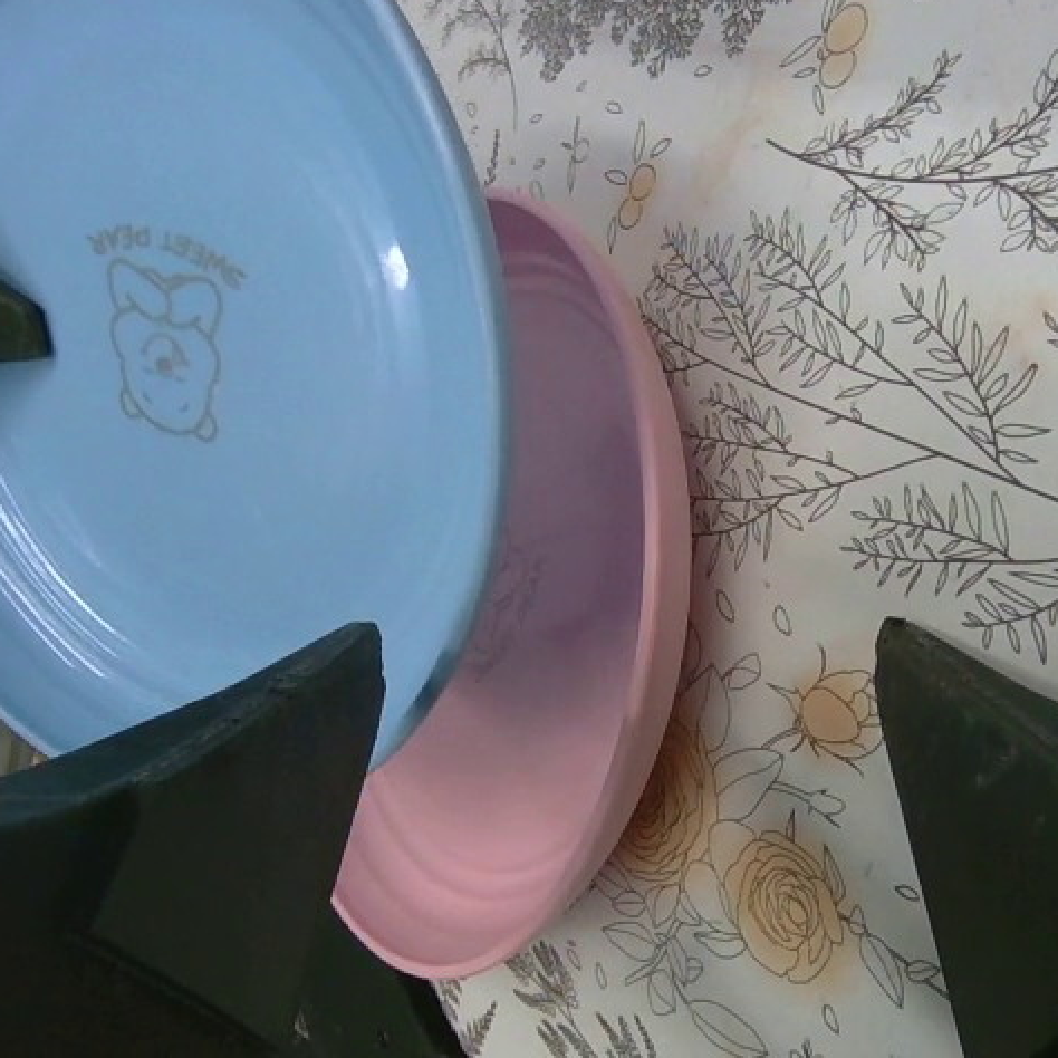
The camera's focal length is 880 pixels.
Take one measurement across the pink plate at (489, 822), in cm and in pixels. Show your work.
Actual size ≈ 15.3 cm
Edges: (464, 974), (617, 283)
Apparent size = √((617 - 464)² + (974 - 283)²) = 708 px
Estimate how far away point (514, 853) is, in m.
0.225
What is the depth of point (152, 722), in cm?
9.9
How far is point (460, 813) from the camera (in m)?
0.251
